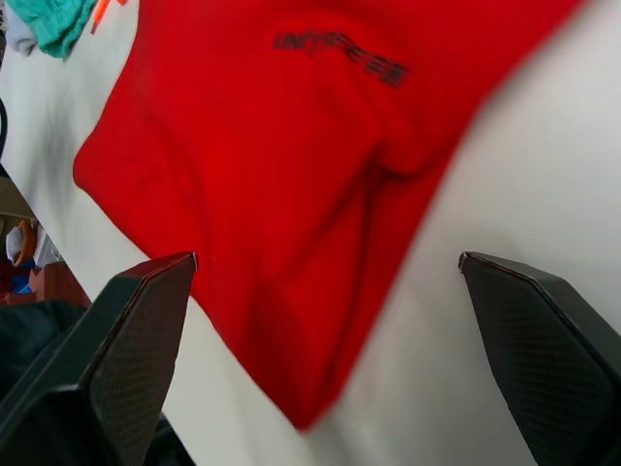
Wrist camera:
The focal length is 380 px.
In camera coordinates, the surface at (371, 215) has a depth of 4.6 inches.
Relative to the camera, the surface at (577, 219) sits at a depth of 3.4 inches.
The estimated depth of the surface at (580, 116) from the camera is 3.5 inches.
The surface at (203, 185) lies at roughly 6.3 inches from the camera.
